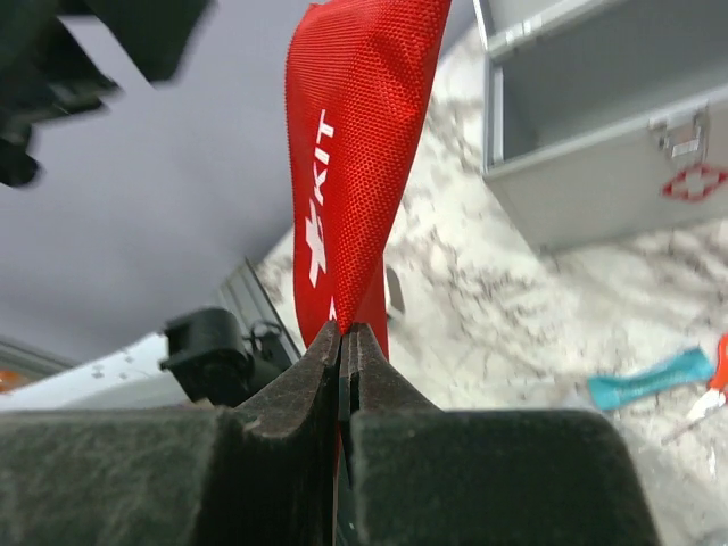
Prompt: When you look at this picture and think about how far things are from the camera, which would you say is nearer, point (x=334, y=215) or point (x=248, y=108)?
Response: point (x=334, y=215)

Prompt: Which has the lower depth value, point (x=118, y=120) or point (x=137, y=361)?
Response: point (x=137, y=361)

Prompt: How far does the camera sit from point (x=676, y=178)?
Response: roughly 30 centimeters

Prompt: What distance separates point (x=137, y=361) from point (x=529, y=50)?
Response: roughly 46 centimeters

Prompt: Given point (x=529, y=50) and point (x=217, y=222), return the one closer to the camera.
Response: point (x=529, y=50)

